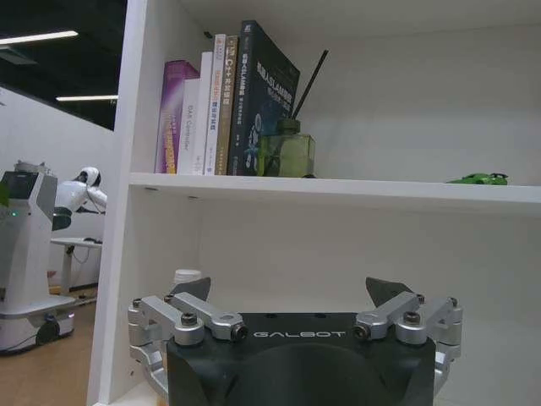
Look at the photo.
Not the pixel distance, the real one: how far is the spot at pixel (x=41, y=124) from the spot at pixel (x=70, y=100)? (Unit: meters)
I get 3.677 metres.
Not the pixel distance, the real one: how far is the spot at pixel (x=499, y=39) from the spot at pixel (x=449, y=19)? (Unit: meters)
I get 0.099 metres.
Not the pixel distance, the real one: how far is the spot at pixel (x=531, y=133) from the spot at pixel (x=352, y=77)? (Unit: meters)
I get 0.327 metres.
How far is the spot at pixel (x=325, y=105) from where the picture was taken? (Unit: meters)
That's 0.671 metres.
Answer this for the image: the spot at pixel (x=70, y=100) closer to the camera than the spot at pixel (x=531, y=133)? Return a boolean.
false
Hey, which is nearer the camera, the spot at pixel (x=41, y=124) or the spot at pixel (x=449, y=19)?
That would be the spot at pixel (x=449, y=19).
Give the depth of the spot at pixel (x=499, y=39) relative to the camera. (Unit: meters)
It's about 0.592 metres away.
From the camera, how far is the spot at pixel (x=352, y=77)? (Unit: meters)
Somewhere near 0.659 metres.
